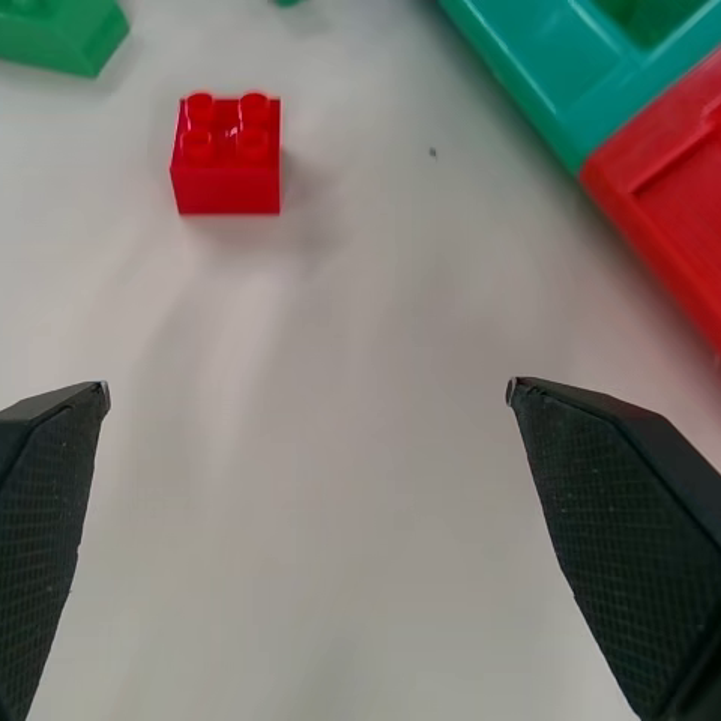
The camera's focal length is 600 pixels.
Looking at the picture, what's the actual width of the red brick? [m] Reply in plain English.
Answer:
That'd be about 0.033 meters.
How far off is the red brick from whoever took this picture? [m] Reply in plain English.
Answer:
The red brick sits about 0.183 meters away.
